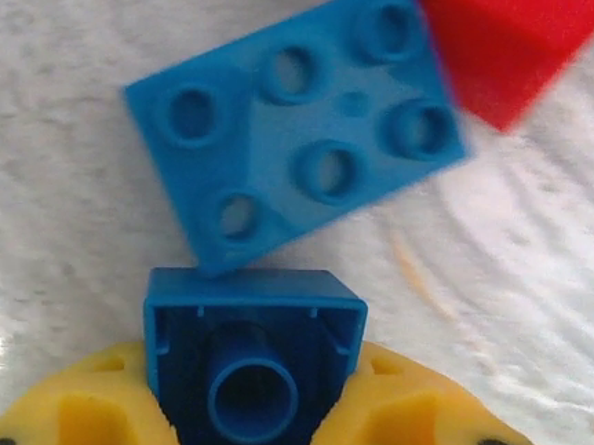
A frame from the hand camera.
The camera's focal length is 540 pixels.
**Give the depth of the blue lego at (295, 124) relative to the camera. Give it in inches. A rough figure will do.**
3 inches

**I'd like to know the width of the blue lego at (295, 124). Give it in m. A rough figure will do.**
0.03 meters

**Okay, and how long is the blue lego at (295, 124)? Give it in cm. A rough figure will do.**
5 centimeters

